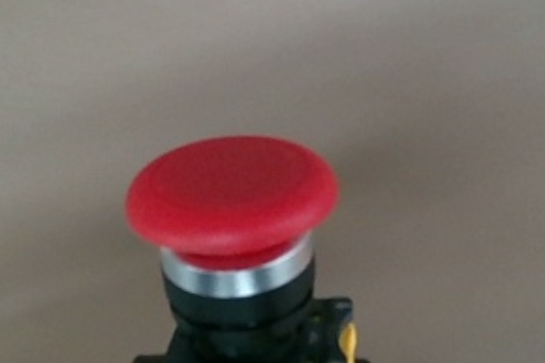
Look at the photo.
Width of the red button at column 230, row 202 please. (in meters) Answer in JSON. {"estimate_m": 0.038}
